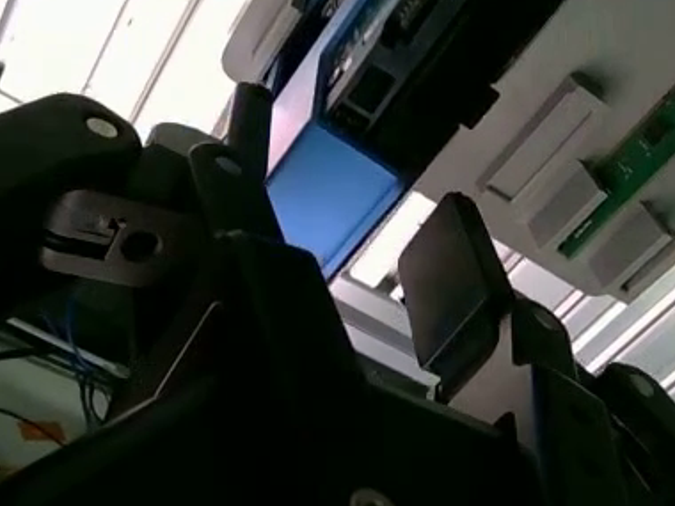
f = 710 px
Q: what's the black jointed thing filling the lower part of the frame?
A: the robot's gripper
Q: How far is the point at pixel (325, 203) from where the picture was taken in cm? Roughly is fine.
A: 13cm.
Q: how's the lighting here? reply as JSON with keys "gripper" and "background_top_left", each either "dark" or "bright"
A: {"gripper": "dark", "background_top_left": "bright"}
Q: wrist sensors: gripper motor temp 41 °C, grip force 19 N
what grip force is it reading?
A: The grip force reads 19 N.
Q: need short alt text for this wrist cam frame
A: Dark robot gripper near electronic parts
